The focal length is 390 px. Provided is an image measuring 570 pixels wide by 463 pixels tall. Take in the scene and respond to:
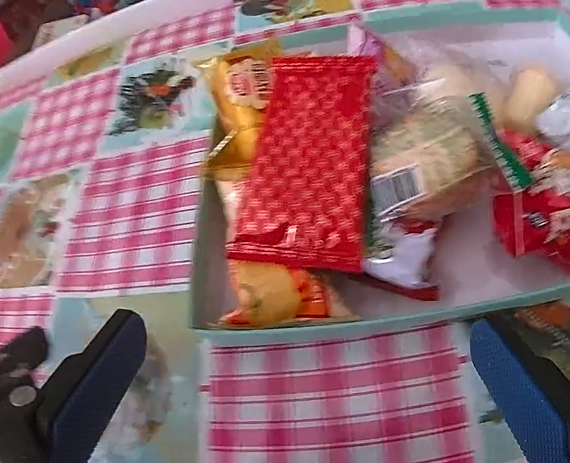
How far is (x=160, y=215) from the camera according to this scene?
0.846ft

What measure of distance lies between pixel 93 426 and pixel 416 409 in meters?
0.139

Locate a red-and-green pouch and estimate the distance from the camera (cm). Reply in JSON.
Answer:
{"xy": [546, 200], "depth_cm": 14.1}

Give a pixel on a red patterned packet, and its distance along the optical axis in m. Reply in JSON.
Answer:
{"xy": [307, 164], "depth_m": 0.183}

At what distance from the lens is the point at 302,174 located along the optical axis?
0.594 feet

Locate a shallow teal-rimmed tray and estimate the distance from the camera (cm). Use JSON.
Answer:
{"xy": [425, 318], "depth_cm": 16.0}

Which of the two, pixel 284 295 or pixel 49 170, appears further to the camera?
pixel 49 170

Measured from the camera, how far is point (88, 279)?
243 mm

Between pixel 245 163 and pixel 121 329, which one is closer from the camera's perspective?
pixel 121 329

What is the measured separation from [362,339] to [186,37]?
1.102 ft

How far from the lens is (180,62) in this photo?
13.50 inches

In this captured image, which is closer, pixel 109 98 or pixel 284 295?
pixel 284 295

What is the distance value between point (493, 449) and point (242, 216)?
0.528 feet

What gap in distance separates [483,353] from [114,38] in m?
0.505

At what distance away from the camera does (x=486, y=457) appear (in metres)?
0.139

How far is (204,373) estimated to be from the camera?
19.4 cm

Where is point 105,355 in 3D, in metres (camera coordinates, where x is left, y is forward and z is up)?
(0.045, 0.089, -0.032)

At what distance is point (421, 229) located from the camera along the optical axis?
17.5 centimetres

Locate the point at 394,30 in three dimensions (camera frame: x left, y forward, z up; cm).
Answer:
(-8.8, 27.7, 16.1)

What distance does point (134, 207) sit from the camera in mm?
267
